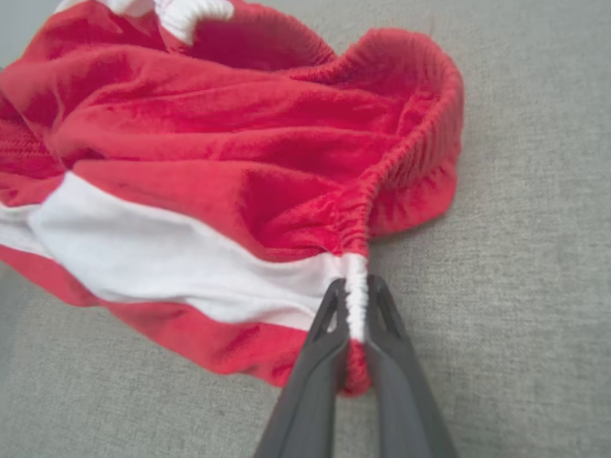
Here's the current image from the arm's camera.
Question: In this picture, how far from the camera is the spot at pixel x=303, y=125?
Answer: About 4.4 inches.

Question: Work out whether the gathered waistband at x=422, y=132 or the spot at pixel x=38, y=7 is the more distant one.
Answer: The spot at pixel x=38, y=7.

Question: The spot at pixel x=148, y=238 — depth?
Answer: About 3.8 inches.

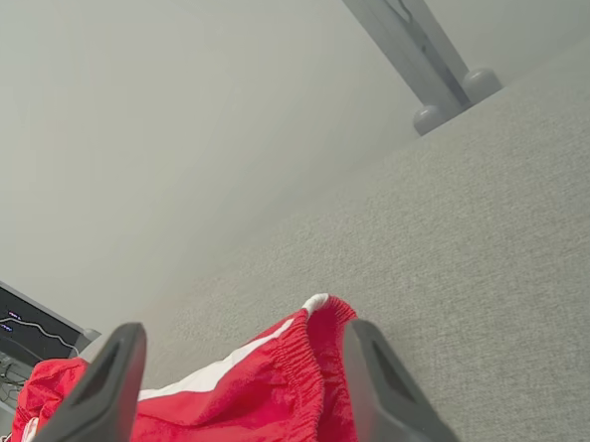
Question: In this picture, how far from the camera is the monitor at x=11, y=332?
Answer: About 57.8 inches.

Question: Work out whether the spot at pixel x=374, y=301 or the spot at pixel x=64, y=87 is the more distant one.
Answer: The spot at pixel x=64, y=87.

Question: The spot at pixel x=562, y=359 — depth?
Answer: About 8.2 inches.

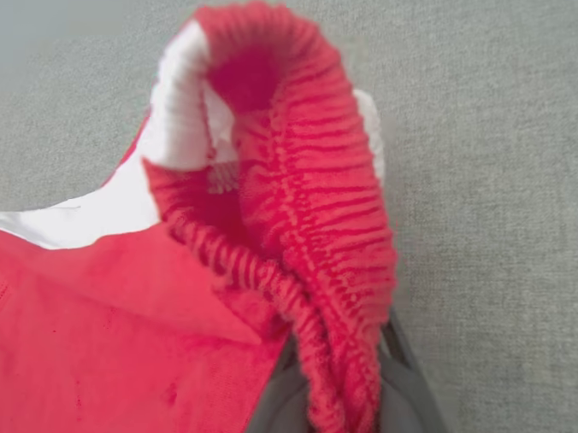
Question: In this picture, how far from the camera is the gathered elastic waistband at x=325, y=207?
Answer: About 3.1 inches.

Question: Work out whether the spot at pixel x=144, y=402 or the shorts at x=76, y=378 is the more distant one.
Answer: The shorts at x=76, y=378.

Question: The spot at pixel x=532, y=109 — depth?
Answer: About 5.3 inches.

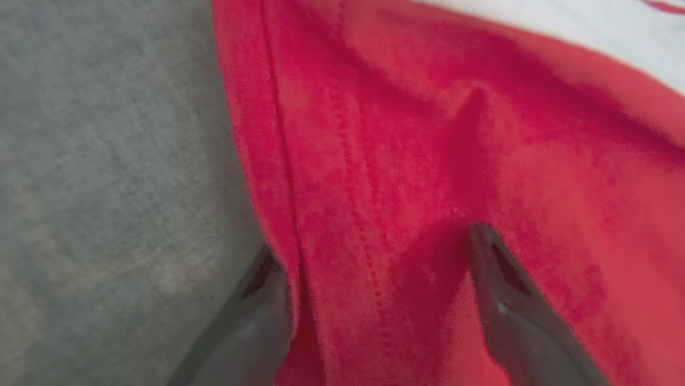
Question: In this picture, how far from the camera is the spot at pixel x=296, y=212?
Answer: About 3.8 inches.

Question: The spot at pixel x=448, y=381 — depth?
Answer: About 4.2 inches.

